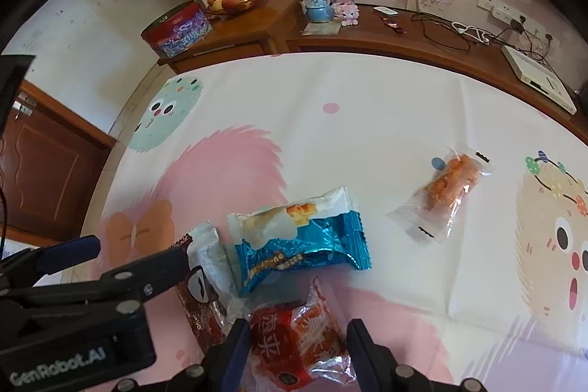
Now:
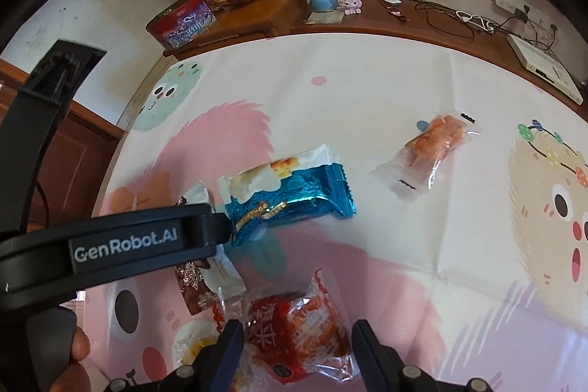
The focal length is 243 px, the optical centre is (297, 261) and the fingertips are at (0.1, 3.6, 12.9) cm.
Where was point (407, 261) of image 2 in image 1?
[420, 304]
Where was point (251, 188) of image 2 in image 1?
[266, 234]
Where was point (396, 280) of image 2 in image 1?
[410, 323]
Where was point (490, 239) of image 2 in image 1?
[498, 279]
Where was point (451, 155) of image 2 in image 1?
[465, 198]
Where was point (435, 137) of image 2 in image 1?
[453, 181]
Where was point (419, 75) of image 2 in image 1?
[433, 107]
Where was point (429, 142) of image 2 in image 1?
[448, 187]
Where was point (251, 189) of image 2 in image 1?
[266, 235]
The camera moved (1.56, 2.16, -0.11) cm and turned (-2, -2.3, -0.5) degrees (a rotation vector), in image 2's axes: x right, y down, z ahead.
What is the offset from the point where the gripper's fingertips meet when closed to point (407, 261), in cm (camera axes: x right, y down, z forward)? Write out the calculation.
Same point in image 1: (420, 304)
Lens distortion: too large to triangulate
Depth by eye: about 12.5 cm
Right of the camera: about 6.1 cm
Down from the camera: about 0.0 cm
Offset = (right, down, depth) - fingertips = (6.1, 0.0, 12.5) - (0.1, 3.6, 12.9) = (6.0, -3.6, -0.4) cm
Between the fingers? no
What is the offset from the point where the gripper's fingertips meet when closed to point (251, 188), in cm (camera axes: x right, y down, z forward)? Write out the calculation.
Same point in image 1: (266, 234)
Lens distortion: too large to triangulate
Depth by eye: about 13.1 cm
Right of the camera: about -2.6 cm
Down from the camera: about -4.2 cm
Offset = (right, down, depth) - fingertips = (-2.6, -4.2, 13.1) - (0.1, 3.6, 12.9) = (-2.7, -7.8, 0.2) cm
Between the fingers? no
